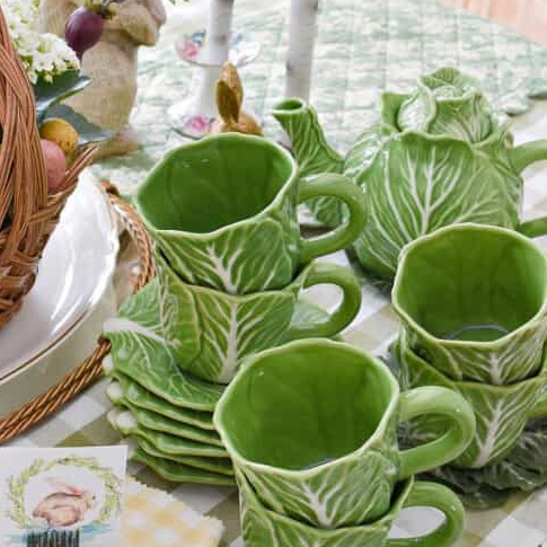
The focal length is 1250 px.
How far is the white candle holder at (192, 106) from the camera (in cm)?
114.7
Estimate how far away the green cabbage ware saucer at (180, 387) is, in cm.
75.5
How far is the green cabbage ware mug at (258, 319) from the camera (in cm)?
73.5
